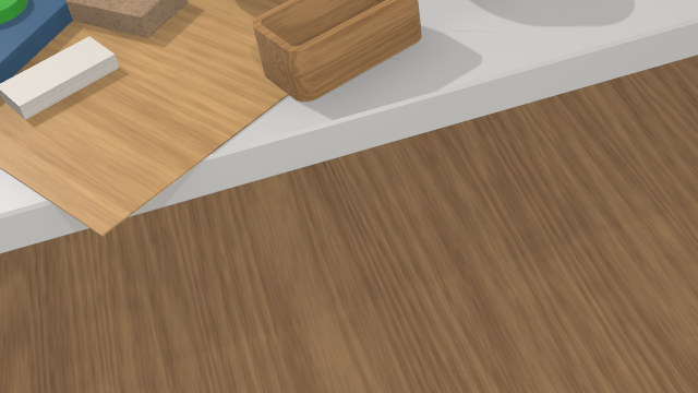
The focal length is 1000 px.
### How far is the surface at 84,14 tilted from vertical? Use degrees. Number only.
0

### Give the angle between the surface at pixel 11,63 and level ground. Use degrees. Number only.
90

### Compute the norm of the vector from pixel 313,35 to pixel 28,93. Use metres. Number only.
0.184

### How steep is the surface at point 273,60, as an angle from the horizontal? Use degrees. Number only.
90

